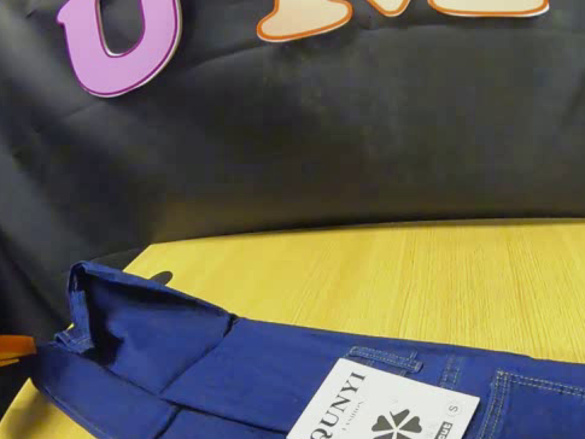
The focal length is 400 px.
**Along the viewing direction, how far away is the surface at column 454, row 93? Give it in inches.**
~18 in

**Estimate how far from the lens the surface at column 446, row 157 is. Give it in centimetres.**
~52 cm

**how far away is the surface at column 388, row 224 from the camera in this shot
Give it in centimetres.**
~61 cm

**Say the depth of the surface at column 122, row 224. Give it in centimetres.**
~79 cm

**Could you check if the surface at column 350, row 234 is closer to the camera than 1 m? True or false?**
true

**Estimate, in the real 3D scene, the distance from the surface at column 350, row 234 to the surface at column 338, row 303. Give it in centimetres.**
~19 cm

